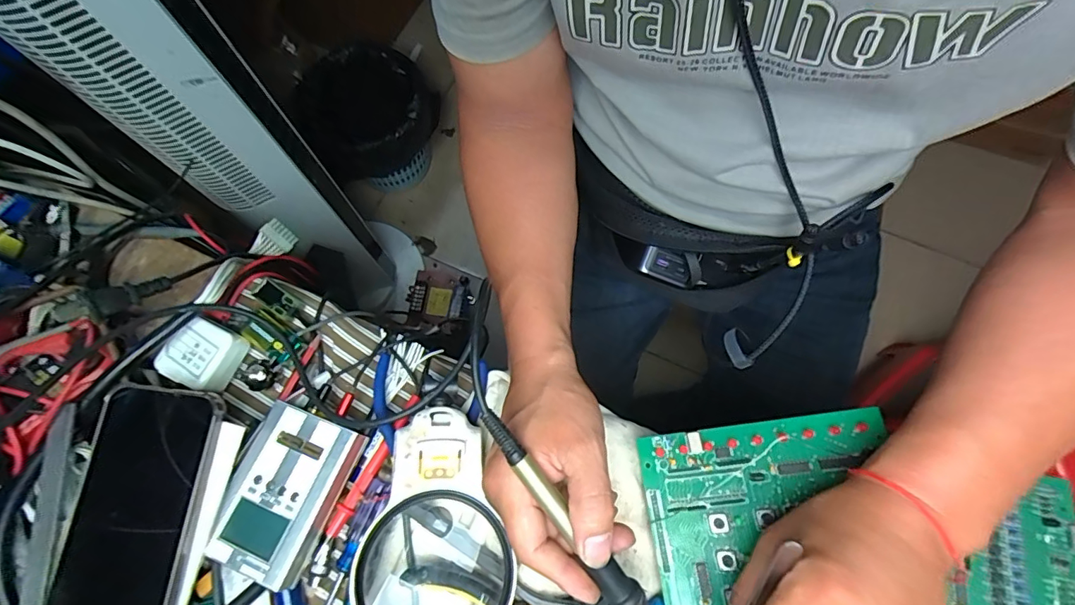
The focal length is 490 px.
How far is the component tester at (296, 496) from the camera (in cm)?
33.8
